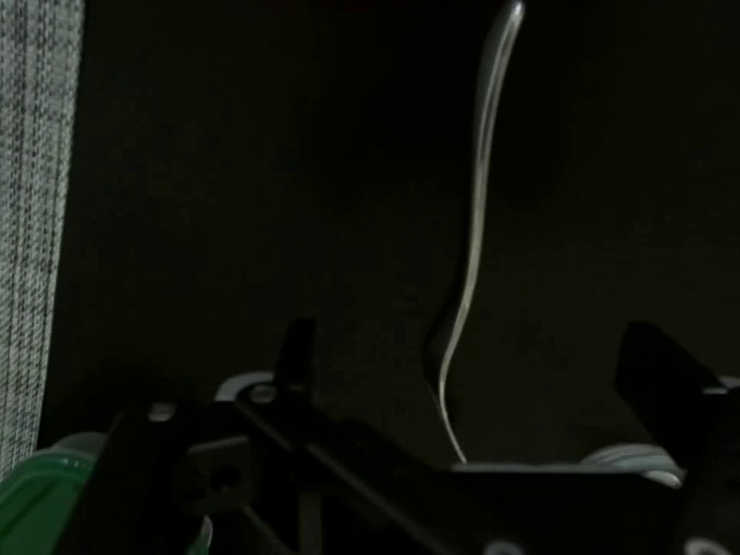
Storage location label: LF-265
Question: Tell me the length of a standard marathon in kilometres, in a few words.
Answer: About 42.2 kilometres

Question: Not the pixel distance, the real one: how far is the point at (477, 208) from pixel (512, 280)?
Answer: Around 3.4 cm.

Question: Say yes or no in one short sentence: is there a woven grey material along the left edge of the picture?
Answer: Yes, there is a woven grey material along the left edge.

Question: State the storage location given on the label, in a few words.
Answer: LF-265

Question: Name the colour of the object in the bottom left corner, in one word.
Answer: Green

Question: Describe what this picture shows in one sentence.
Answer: A slender, curved metal utensil lies on a dark surface in front of a black gripper, with a green object at the lower left and a grey woven fabric along the left edge.

